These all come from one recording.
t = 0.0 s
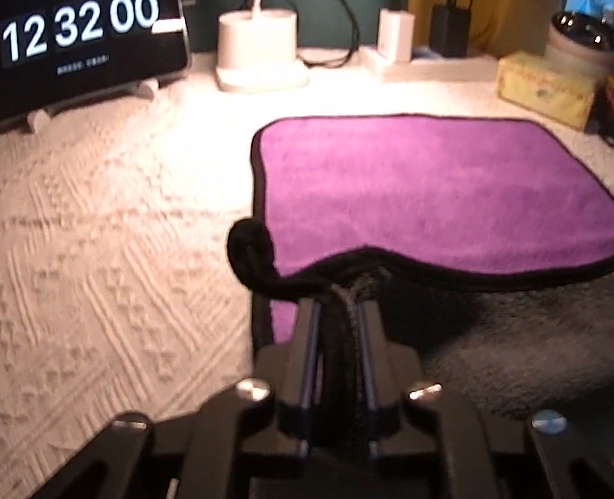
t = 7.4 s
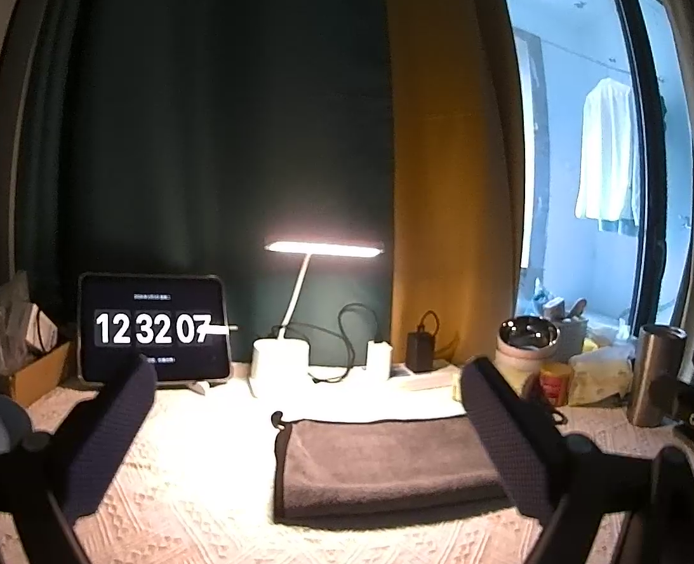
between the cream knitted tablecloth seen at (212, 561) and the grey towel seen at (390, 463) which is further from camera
the grey towel

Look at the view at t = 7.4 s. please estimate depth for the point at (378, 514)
about 340 mm

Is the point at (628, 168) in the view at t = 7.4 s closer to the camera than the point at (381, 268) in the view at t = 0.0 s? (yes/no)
no

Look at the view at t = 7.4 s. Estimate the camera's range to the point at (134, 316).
about 545 mm

